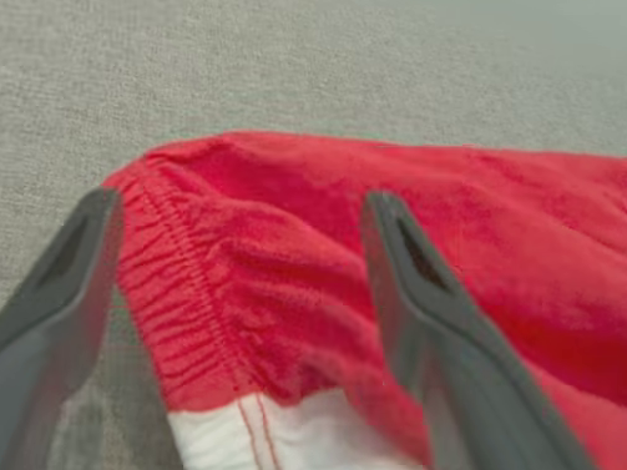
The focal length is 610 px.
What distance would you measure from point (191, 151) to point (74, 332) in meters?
0.066

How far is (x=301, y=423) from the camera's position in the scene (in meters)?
0.118

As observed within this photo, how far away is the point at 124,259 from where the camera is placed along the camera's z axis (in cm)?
11.6

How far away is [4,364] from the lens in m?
0.066

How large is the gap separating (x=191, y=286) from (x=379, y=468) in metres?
0.048

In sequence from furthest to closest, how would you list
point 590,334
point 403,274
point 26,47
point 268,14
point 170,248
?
point 268,14 → point 26,47 → point 590,334 → point 170,248 → point 403,274

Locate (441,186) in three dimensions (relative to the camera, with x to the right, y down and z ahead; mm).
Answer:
(31, -12, 154)

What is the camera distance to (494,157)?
18.9 cm

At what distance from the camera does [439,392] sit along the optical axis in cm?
7.9

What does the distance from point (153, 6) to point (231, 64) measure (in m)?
0.049

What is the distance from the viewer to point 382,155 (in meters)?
0.160

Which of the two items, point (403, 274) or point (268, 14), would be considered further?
point (268, 14)

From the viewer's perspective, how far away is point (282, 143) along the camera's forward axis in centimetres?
14.2

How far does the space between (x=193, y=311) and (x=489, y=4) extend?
0.727 metres

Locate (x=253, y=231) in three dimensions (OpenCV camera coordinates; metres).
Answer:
(-0.012, -0.001, 0.126)

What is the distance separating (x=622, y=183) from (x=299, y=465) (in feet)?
0.466

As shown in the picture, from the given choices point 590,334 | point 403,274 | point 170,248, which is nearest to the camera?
point 403,274

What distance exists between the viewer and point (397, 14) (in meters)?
0.358

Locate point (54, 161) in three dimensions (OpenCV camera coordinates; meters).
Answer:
(-0.082, -0.023, 0.182)

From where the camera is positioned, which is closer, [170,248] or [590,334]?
[170,248]

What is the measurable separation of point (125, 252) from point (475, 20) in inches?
13.77

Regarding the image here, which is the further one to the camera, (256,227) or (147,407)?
(147,407)

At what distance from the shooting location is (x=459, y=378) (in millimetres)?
76
